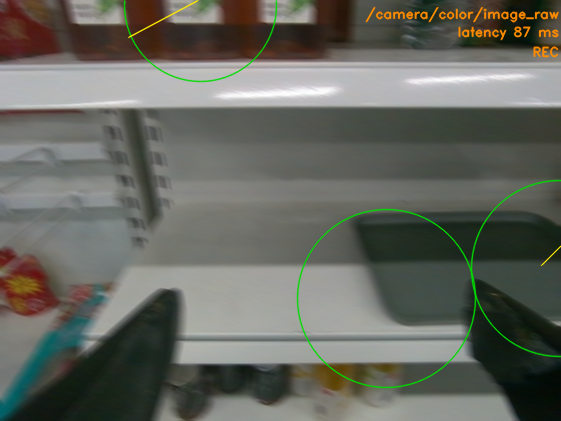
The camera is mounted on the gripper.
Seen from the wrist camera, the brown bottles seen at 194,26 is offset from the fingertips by eight centimetres to the left.
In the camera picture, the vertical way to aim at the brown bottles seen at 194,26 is up.
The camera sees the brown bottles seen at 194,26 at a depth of twenty-seven centimetres.
